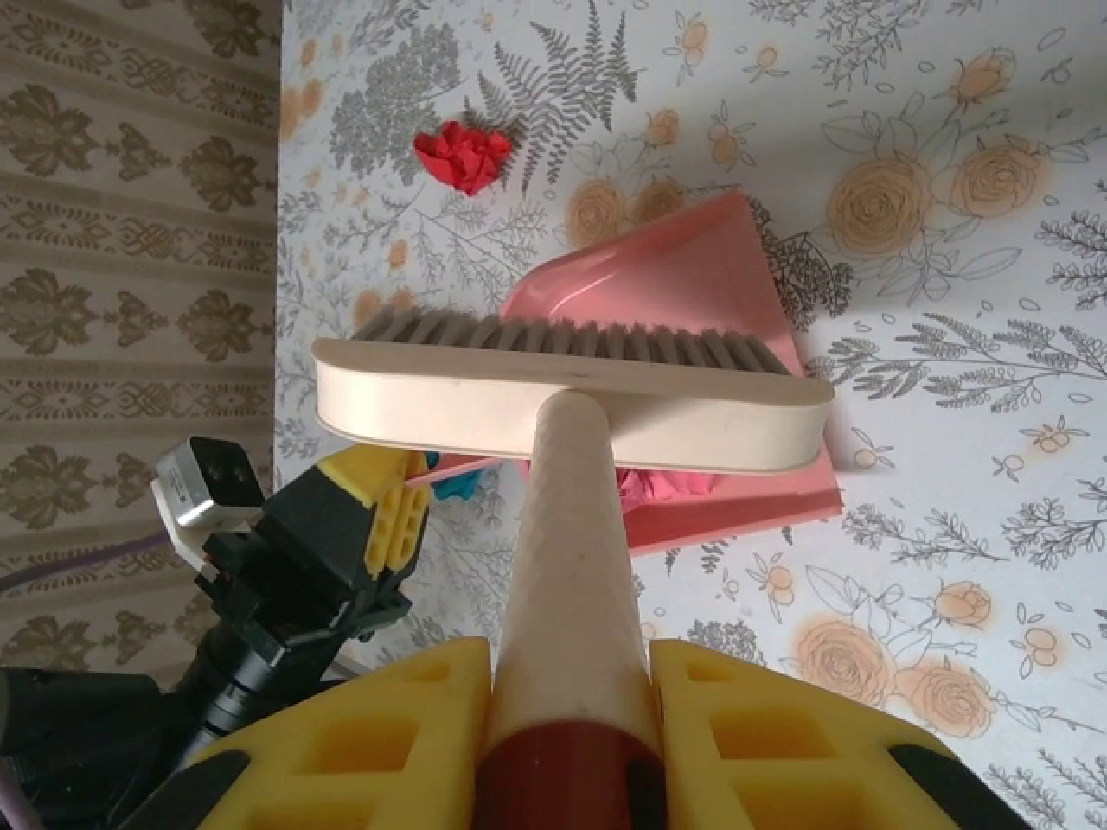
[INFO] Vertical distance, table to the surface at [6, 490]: 18.0 cm
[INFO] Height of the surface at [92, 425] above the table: 12.1 cm
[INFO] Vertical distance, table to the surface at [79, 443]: 13.0 cm
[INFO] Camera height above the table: 29.6 cm
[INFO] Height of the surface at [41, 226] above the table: 15.6 cm
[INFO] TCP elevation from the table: 22.5 cm
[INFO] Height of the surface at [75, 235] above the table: 13.3 cm
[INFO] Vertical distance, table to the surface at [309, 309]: 0.0 cm
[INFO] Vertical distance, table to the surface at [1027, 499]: 0.0 cm
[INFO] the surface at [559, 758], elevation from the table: 24.3 cm
